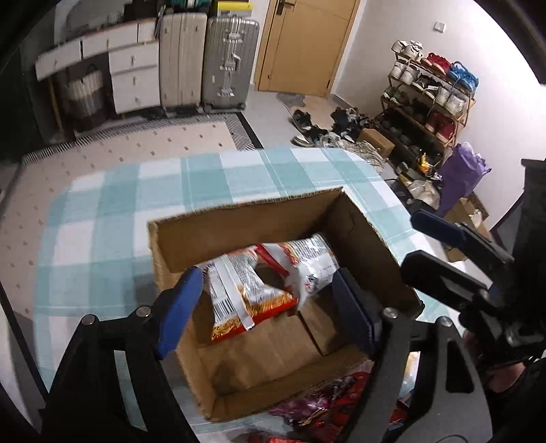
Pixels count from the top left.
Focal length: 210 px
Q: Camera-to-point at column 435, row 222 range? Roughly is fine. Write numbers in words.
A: thirteen centimetres
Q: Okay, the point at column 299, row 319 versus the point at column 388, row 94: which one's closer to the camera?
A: the point at column 299, row 319
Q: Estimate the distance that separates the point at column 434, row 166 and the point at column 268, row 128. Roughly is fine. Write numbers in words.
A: one hundred twenty-two centimetres
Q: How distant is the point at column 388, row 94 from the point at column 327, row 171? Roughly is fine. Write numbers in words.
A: one hundred forty-two centimetres
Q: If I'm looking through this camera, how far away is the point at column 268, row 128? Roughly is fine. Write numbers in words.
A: one hundred thirty-five centimetres
